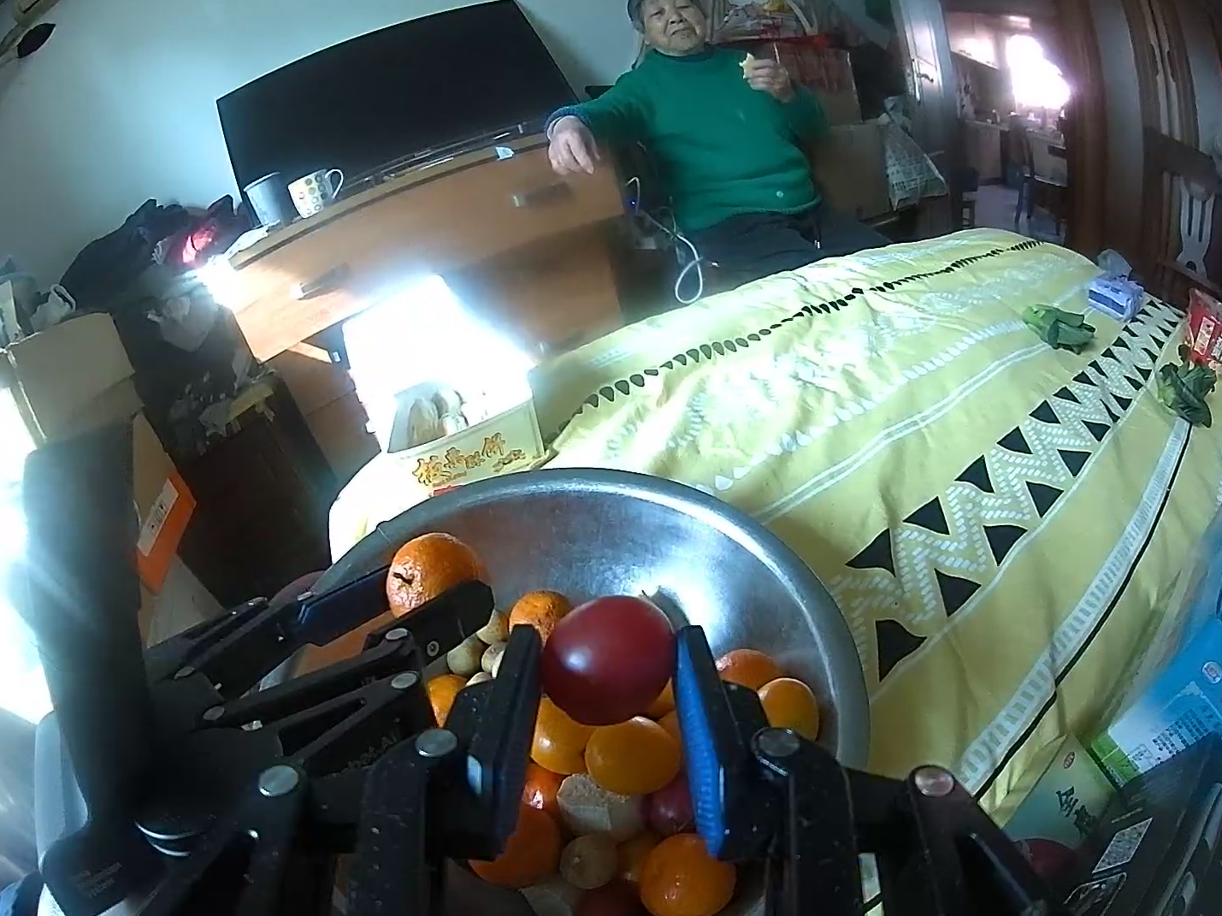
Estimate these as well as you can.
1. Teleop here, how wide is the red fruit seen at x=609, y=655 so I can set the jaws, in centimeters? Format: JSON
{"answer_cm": 2.8}
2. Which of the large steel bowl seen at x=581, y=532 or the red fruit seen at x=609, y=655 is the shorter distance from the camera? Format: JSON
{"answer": "red fruit"}
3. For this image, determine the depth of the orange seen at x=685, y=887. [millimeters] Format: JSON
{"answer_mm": 154}
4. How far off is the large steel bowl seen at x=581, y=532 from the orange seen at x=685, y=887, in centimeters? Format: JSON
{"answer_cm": 20.7}
